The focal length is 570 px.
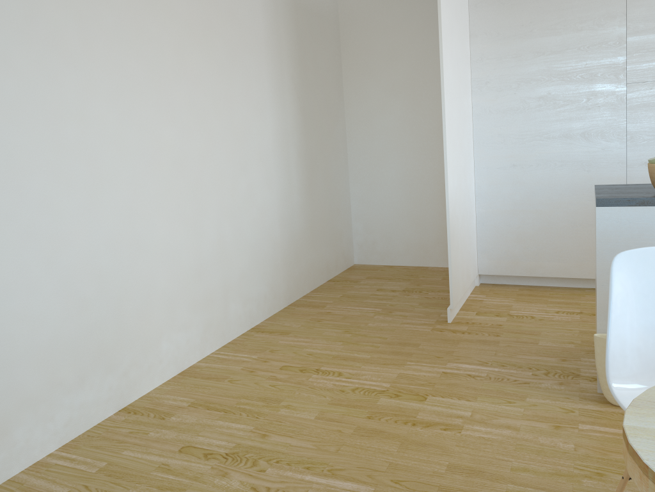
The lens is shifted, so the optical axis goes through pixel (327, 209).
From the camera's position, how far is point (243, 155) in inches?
157

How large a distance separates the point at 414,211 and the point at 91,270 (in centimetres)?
340

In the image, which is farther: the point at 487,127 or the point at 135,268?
the point at 487,127

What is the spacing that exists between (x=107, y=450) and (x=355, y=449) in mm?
1114

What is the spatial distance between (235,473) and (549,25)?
146 inches

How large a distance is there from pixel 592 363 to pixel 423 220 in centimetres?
256

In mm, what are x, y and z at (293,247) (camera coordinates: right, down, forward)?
(-280, 306, 4637)

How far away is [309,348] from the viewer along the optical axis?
11.8ft

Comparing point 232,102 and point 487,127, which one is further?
point 487,127

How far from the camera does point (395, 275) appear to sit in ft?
17.3

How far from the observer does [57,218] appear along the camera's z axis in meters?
2.58

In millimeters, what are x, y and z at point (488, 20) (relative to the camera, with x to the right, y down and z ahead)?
(1250, -1470, 4400)

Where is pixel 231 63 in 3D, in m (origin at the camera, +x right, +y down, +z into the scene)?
(-0.65, -1.00, 3.86)

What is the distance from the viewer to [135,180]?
3032mm

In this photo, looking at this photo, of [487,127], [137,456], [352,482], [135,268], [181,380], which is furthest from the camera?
[487,127]

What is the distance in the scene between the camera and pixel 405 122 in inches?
213

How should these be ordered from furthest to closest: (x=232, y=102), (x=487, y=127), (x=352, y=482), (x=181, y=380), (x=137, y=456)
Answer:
(x=487, y=127) → (x=232, y=102) → (x=181, y=380) → (x=137, y=456) → (x=352, y=482)

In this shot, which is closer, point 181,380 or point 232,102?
point 181,380

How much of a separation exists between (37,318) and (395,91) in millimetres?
3849

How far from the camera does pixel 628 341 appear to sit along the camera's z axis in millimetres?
1750

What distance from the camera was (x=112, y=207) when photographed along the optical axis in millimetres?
2881

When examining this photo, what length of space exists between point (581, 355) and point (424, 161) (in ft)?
8.51

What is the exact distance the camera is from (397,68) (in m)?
5.36
